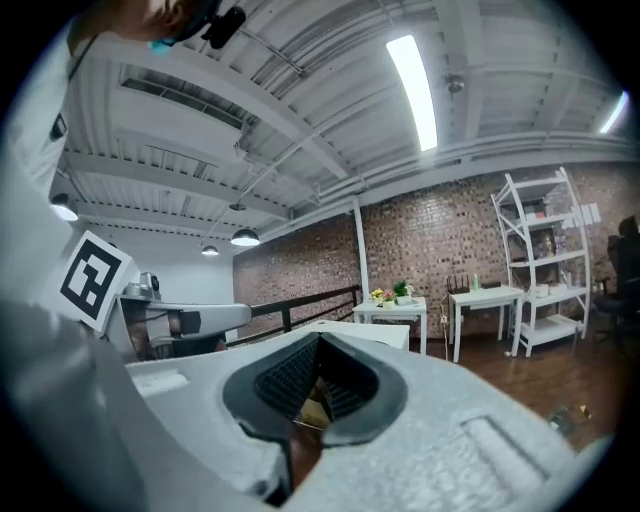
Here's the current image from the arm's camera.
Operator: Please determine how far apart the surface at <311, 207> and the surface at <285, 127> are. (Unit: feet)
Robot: 7.2 ft
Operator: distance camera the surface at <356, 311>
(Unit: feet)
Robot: 5.5 ft
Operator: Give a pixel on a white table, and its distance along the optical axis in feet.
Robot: <376, 333>, 3.0 ft
